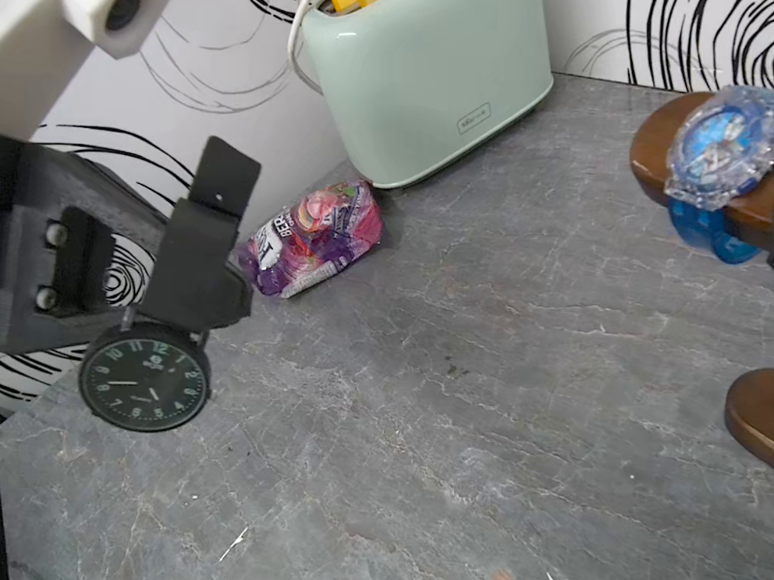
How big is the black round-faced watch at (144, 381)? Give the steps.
True size: about 4.0 cm
Opposite edges: (144, 322), (144, 432)
Apparent size = 432 - 322 = 110 px
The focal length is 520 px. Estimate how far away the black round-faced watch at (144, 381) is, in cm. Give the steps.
Distance = focal length * true size / apparent size = 520 * 4.0 / 110 = 18.9 cm
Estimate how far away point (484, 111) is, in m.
0.524
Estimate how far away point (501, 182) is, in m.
0.514
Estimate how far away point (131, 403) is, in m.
0.181
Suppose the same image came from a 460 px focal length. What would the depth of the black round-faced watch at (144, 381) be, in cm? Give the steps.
Distance = focal length * true size / apparent size = 460 * 4.0 / 110 = 16.7 cm
